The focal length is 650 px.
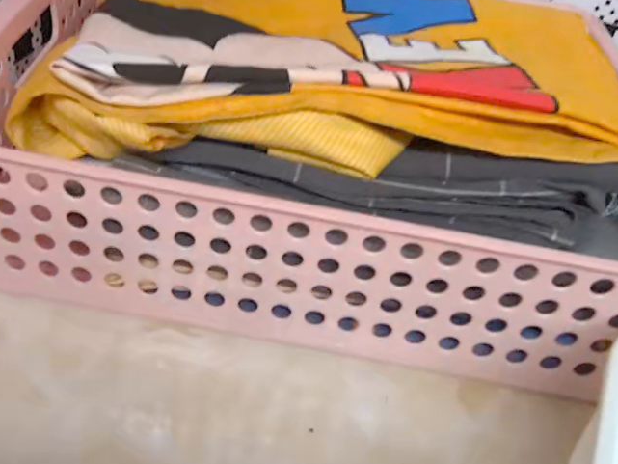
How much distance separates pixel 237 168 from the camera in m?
0.268

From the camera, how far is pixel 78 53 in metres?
0.291

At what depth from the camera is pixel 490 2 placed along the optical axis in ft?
1.339

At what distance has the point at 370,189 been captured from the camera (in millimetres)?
273

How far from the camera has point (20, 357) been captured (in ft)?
0.873

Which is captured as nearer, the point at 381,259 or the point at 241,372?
the point at 381,259

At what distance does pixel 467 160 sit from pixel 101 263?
0.162m

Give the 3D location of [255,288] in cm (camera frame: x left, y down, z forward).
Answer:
(2.4, 2.3, 27.5)

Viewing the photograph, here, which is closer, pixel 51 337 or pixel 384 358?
pixel 51 337

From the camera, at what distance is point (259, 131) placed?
0.888ft

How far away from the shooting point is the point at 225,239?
0.847 feet

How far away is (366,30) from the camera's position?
0.365m

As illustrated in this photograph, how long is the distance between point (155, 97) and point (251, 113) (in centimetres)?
4.0

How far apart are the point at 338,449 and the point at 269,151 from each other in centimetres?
11.8

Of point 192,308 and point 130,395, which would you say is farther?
point 192,308

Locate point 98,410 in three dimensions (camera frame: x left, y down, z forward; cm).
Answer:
(8.6, 6.8, 25.5)

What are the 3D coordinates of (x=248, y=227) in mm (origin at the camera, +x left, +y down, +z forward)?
(25, -2, 252)

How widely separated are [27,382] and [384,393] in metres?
0.152

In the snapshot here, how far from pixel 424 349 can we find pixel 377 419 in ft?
0.121

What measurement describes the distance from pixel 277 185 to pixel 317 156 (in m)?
0.022

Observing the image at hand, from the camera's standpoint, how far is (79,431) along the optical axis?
0.247 m
